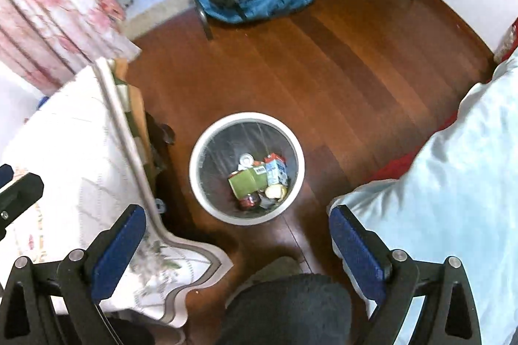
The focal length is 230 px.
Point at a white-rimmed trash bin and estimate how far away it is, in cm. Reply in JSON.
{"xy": [254, 134], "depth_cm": 57.3}
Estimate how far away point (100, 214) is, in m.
0.325
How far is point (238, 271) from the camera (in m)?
0.643
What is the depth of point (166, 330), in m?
0.552
